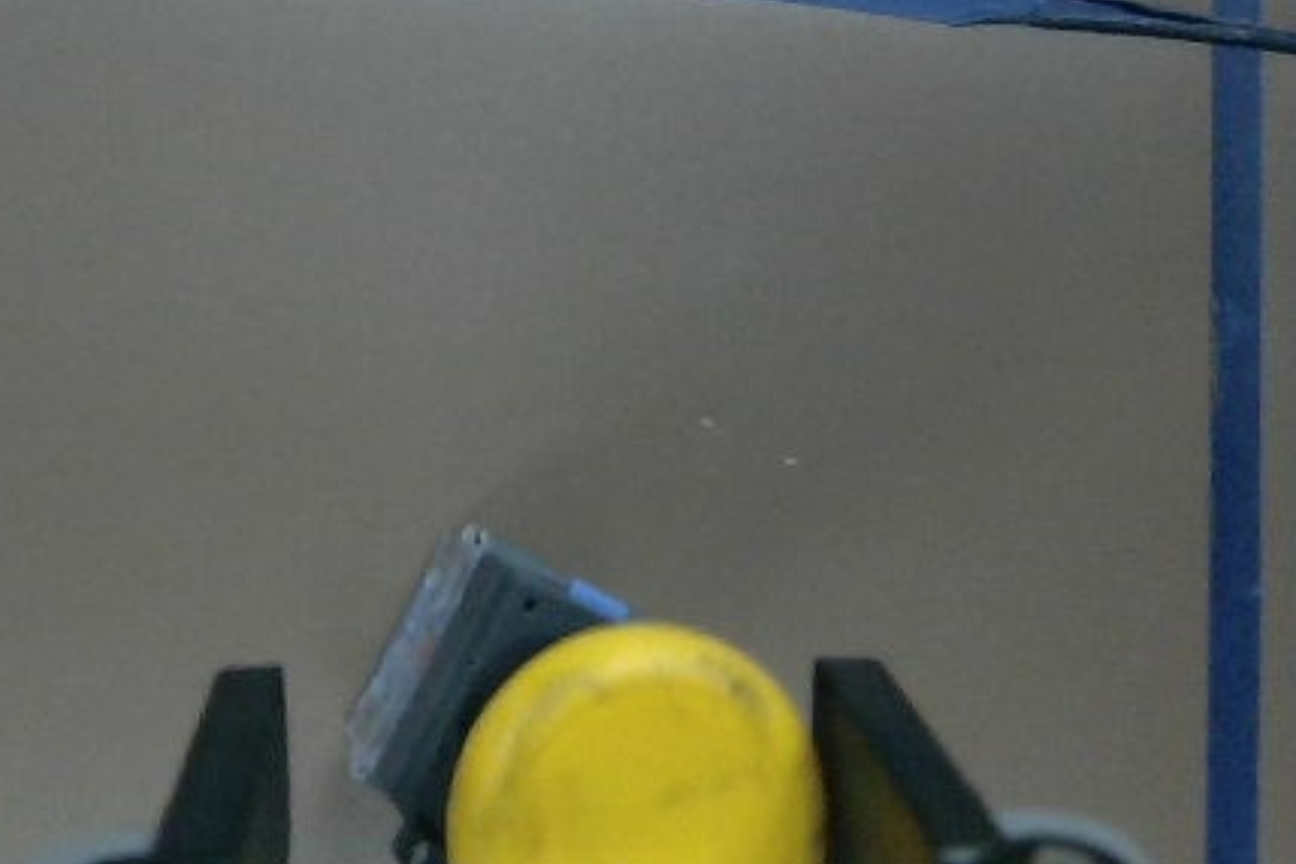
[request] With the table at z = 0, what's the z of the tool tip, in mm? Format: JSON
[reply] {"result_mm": 50}
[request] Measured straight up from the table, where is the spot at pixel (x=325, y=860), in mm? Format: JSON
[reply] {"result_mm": 0}
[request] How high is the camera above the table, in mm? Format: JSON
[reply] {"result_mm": 208}
